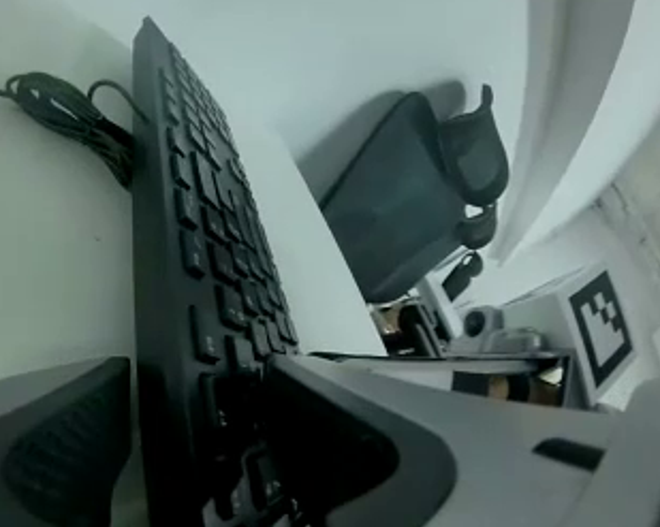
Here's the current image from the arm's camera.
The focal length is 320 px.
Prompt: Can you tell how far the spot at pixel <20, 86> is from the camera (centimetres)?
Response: 8.2 cm

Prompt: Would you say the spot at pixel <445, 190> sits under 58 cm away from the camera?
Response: no

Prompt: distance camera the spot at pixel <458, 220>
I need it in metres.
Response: 1.102 m

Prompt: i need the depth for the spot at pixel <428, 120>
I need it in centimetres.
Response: 68.7 cm

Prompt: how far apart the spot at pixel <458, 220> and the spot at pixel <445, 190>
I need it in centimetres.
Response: 21.9 cm

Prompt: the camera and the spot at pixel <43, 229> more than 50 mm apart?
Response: yes

